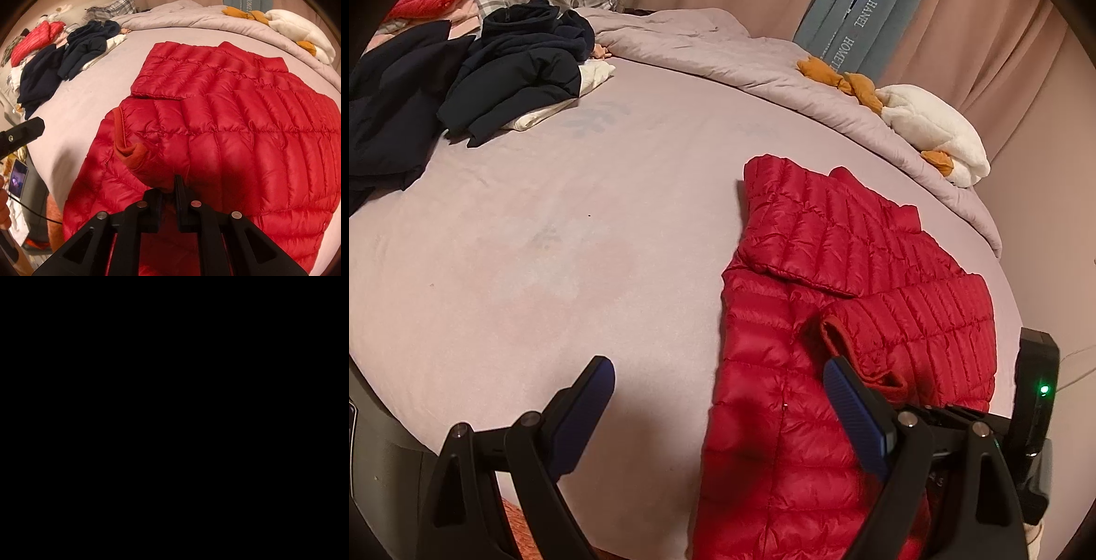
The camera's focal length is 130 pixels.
[request] distance from camera to the point at (64,148)? Roughly is fine.
[reply] That's 209mm.
[request] What's the z-distance of the point at (118,105) from the camera? Roughly is fine.
[reply] The depth is 230mm.
[request] Depth comparison between the point at (97,136) and the point at (138,211): which is farther?
[reply] The point at (97,136) lies farther out.
[request] Depth of the point at (215,82) minus depth of the point at (137,208)? Roughly is fine.
[reply] 91mm farther.
[request] Along the viewing direction, how far away is the point at (217,201)? Roughly is fine.
[reply] The depth is 108mm.
[request] Kindly provide the distance between the point at (217,201) and the point at (215,82). Roughly is fine.
[reply] Best guess: 151mm.
